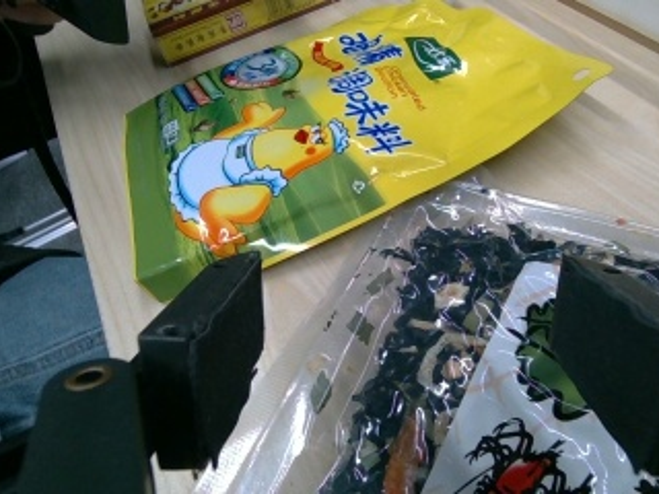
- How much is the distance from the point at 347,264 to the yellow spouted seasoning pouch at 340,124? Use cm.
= 6
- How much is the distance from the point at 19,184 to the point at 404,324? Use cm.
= 154
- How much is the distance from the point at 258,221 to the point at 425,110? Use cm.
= 9
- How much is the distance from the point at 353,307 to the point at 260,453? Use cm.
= 6
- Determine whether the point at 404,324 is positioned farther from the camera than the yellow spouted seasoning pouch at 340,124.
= no
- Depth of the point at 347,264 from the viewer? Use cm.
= 18
